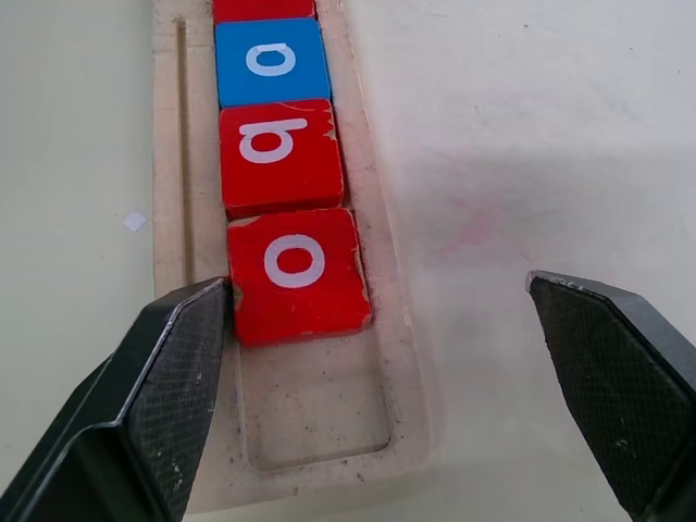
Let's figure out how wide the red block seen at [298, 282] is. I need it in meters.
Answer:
0.029
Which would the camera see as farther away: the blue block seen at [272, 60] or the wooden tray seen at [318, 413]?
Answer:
blue block
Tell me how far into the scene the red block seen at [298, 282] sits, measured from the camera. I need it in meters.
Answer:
0.099
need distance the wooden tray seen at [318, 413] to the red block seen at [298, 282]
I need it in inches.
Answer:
1.1
